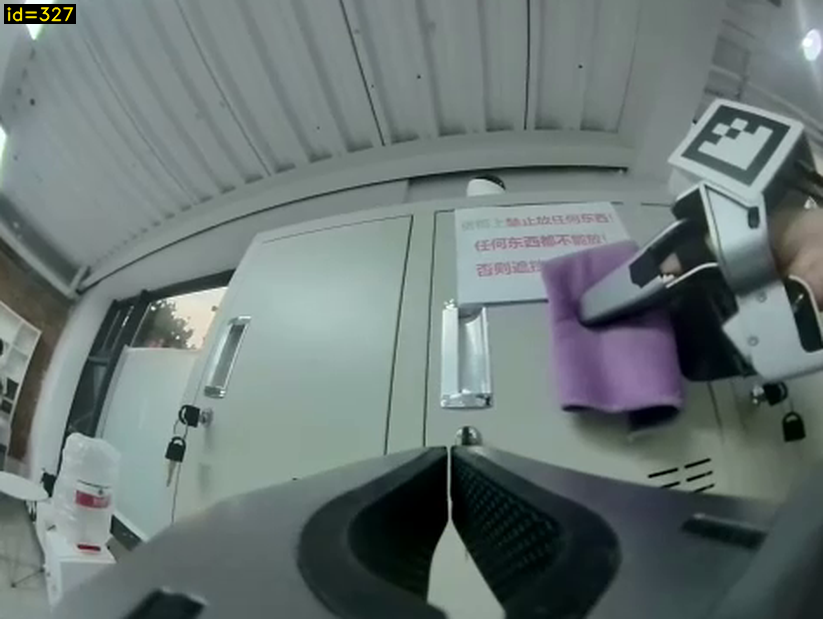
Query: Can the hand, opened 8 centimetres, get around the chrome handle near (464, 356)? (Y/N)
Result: Y.
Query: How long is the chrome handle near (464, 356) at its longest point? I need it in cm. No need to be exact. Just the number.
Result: 9
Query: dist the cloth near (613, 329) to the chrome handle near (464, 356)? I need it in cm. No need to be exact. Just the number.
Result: 12
